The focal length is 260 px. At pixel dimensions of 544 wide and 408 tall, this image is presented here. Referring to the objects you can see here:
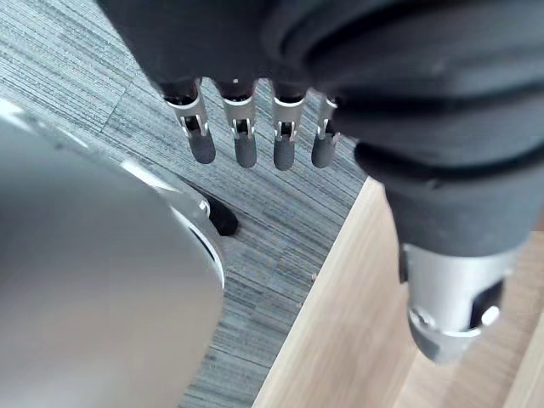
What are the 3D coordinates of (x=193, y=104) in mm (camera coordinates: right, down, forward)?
(-39, -49, 118)

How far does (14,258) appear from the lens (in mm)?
70

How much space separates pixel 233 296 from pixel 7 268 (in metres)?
0.579

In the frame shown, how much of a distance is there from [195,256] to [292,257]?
21.99 inches

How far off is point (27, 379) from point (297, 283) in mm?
624

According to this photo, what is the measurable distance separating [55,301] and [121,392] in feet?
0.140

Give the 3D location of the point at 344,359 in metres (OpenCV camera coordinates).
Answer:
(0.162, 0.369, 0.644)

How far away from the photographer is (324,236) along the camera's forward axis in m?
0.685

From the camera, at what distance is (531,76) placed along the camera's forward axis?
0.106 ft

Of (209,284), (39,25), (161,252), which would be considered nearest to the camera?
(161,252)

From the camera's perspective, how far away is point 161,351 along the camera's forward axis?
10.3 centimetres

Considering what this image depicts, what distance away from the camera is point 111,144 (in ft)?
1.704

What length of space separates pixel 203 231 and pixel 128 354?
0.056 m

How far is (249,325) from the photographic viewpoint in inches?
24.90

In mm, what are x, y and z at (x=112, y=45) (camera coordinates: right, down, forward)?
(-326, -324, 504)

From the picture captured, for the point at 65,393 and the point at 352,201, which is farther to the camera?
the point at 352,201

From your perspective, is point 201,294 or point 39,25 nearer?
point 201,294

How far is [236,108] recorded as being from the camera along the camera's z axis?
0.129 metres

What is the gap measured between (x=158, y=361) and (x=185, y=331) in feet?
0.047

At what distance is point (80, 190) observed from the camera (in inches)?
3.30

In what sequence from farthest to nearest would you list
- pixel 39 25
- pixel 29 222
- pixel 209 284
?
pixel 39 25 → pixel 209 284 → pixel 29 222

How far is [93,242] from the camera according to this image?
8.4cm

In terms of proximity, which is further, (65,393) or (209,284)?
(209,284)
